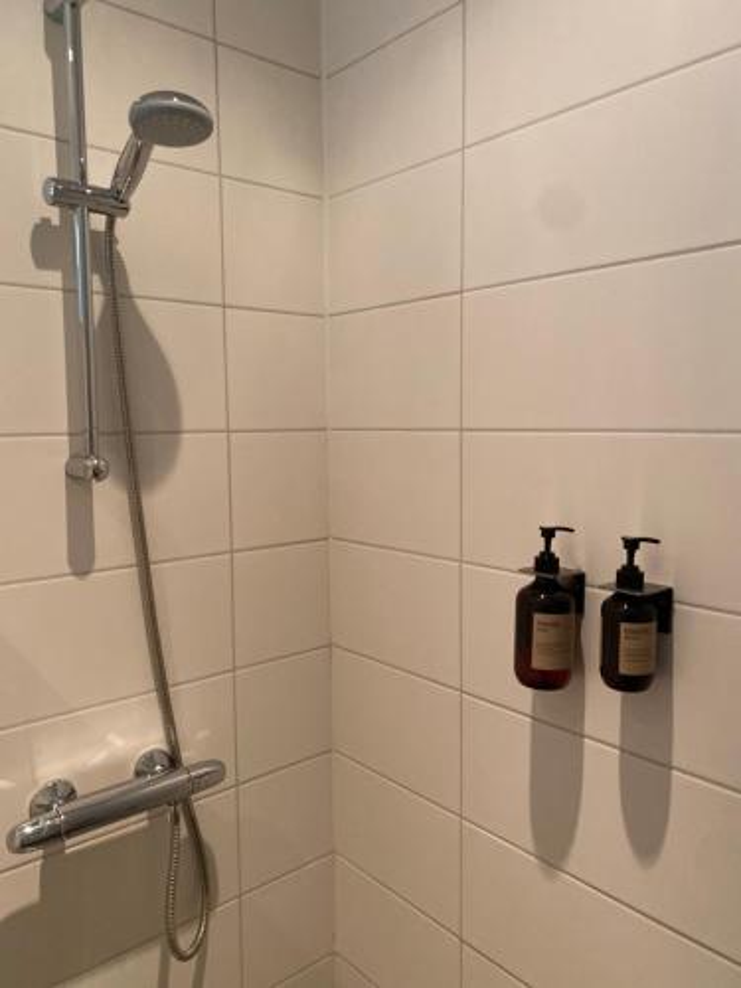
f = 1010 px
farther item, the soap dispenser bottle located at column 546, row 623 vs the flexible metal hose located at column 153, row 639: flexible metal hose
the chrome shower head located at column 159, row 129 z distance from camera (m): 1.19
spatial distance the soap dispenser bottle located at column 546, row 623 to point column 666, row 82 (m): 0.65
the dispenser holder bracket located at column 655, row 599 camera range (m): 1.19
